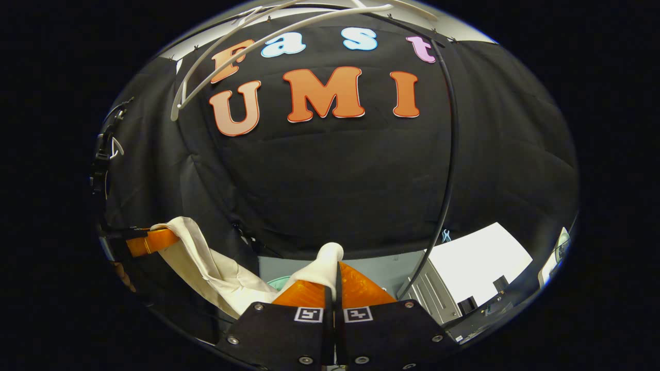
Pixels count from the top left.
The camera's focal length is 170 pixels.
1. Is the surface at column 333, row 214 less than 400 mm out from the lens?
no
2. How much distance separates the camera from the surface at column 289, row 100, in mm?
665 mm
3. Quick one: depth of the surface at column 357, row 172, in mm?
834 mm
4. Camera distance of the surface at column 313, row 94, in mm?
655 mm
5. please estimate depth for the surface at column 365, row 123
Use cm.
72.6 cm
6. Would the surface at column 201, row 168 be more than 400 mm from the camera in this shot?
yes
